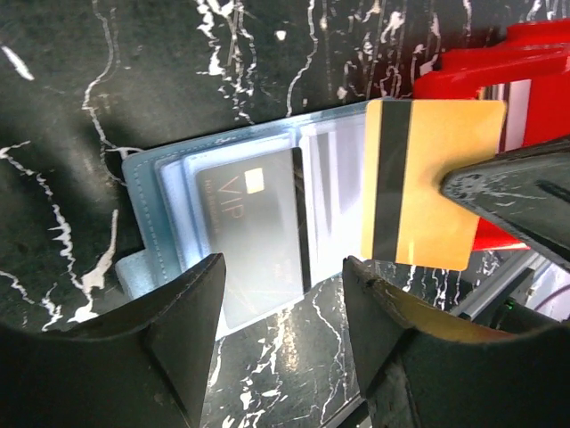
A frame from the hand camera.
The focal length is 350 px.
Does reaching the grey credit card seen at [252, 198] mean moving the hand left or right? Should be left.
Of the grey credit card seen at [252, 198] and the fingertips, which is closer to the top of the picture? The grey credit card seen at [252, 198] is closer to the top edge than the fingertips.
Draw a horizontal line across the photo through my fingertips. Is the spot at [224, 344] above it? No.
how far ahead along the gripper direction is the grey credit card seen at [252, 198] 0.029m.
